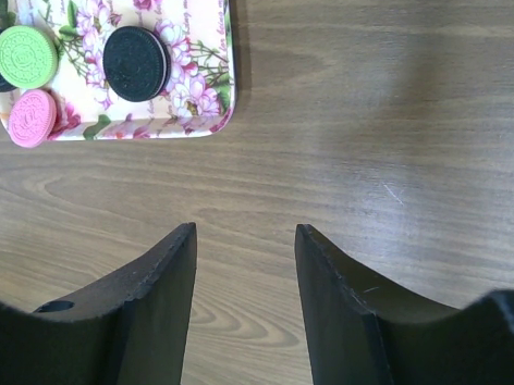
Q1. Sliding the green round cookie @ (x=25, y=52) straight sideways out of the frame, which way is the longer trip, right or left?
A1. right

Q2. If the black cookie @ (x=136, y=58) were turned to face away from the pink cookie @ (x=35, y=112), which way would it face in the image, right or left?
A2. right

Q3. Moving leftward in the image from the green round cookie @ (x=25, y=52), is the gripper heading away from or toward the black cookie @ (x=136, y=58)?
A3. away from

Q4. Swinging the camera right or left would put the pink cookie @ (x=35, y=112) closer to the centre of view. Which is it?
A4. left

